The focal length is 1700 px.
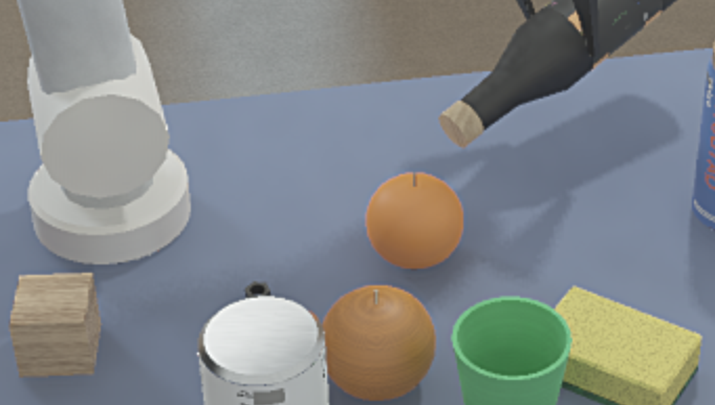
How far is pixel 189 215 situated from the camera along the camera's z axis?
1260 millimetres

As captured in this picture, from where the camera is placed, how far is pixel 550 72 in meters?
1.237

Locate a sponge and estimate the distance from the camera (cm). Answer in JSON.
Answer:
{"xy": [625, 357], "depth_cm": 108.8}

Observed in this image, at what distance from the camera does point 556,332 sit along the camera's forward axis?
3.464 feet

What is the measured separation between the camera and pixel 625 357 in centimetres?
108.8

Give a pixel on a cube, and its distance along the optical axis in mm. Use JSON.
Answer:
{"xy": [55, 324], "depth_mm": 1111}

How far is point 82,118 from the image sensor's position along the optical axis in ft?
3.776

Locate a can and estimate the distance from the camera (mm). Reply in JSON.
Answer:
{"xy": [267, 399], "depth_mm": 986}

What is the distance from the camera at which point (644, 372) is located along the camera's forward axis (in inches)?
42.40
